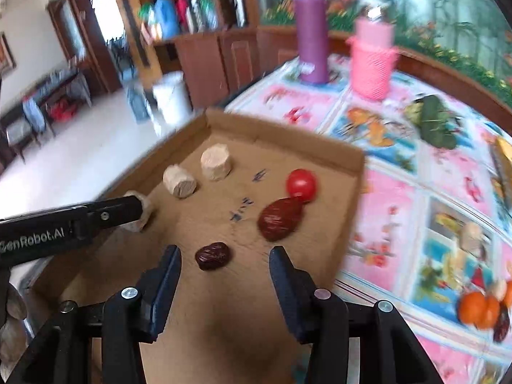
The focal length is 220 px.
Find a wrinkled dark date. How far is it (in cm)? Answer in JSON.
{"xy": [216, 255], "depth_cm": 16.0}
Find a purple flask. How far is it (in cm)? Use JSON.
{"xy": [314, 27], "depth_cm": 28.1}
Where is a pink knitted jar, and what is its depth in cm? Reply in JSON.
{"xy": [372, 64], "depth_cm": 25.5}
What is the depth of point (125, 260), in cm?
18.7
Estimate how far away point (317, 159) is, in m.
0.219
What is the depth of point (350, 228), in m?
0.138
